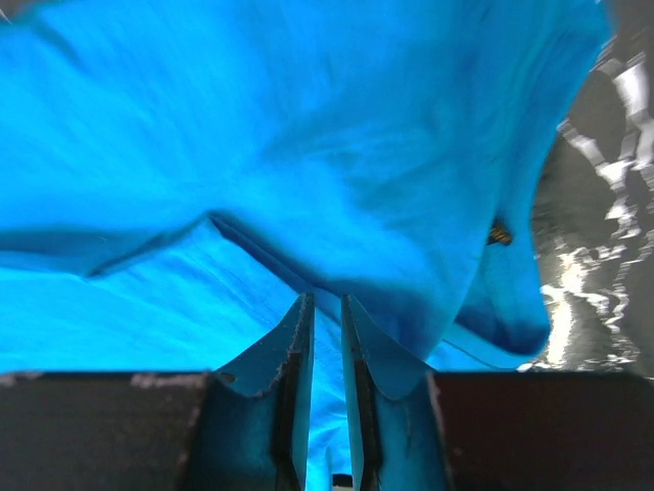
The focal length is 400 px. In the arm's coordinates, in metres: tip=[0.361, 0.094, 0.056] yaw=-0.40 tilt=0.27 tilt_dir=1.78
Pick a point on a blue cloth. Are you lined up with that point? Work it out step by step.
Blue cloth: pixel (257, 134)
Where the gripper would land: (340, 240)
Error right in the image ≈ -0.033 m
Error up in the image ≈ 0.048 m
Image right, in the arm's axes = (cos(yaw), sin(yaw)) = (cos(-0.40), sin(-0.40)) = (0.921, -0.389)
Image up, in the arm's axes = (-sin(yaw), cos(yaw)) = (0.389, 0.921)
Move = error right × image right + error up × image up = -0.033 × (0.921, -0.389) + 0.048 × (0.389, 0.921) = (-0.012, 0.057) m
Goal = tip + move = (0.361, 0.094) + (-0.012, 0.057) = (0.349, 0.151) m
Length of the move = √((-0.012)² + 0.057²) = 0.058 m
Lined up (within 0.02 m)? 0.058 ≥ 0.02, so no
